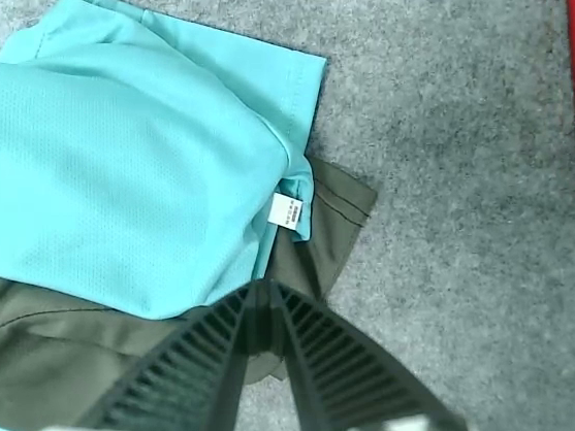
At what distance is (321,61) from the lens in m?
0.211

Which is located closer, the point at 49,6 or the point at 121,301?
the point at 121,301

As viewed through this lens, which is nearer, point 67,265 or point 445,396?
point 67,265

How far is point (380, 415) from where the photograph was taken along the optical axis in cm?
8.2

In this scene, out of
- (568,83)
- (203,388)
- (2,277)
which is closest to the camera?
(203,388)

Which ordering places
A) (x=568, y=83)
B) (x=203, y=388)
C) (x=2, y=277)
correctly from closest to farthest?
(x=203, y=388) → (x=2, y=277) → (x=568, y=83)

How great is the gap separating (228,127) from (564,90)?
0.489 feet

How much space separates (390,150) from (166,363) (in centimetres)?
15.2

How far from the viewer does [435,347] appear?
0.708 ft

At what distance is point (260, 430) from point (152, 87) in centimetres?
16.5

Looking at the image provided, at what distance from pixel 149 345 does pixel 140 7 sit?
0.157 meters

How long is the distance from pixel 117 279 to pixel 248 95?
0.325 feet

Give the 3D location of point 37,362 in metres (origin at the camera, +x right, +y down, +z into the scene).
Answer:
(-0.095, 0.056, 0.181)

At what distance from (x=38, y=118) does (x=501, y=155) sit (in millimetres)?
191

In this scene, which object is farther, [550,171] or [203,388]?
[550,171]

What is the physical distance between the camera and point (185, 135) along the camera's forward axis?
190 millimetres

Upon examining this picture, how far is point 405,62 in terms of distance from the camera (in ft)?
0.698

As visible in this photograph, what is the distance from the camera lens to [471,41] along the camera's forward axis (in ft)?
0.686

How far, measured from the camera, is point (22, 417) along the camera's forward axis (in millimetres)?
182

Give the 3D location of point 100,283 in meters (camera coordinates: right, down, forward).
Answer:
(-0.069, 0.025, 0.174)

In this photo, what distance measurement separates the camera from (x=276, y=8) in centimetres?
21.8

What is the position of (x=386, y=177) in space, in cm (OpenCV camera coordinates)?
(4.6, -1.8, 21.6)

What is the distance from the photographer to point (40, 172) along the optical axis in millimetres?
170
